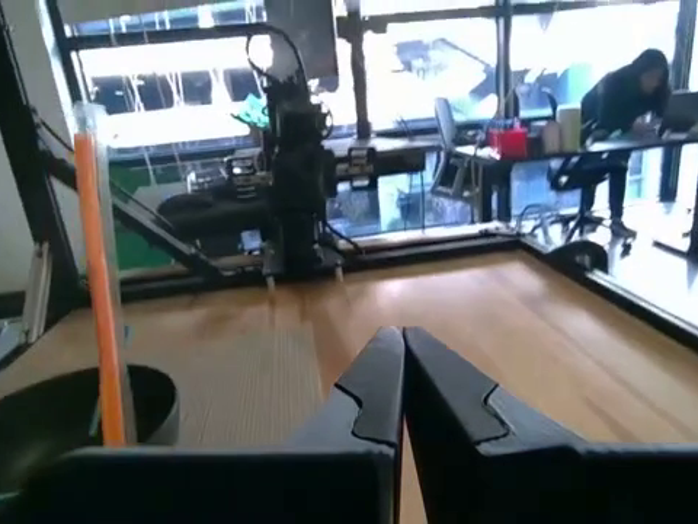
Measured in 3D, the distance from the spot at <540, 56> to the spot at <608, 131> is 98 cm.
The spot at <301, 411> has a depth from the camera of 42 cm.
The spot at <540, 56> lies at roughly 353 cm from the camera.
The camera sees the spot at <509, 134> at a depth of 241 cm.
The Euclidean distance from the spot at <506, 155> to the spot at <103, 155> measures 248 cm.
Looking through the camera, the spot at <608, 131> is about 291 cm away.
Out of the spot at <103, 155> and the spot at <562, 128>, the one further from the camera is the spot at <562, 128>.
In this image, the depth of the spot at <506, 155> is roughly 244 cm.
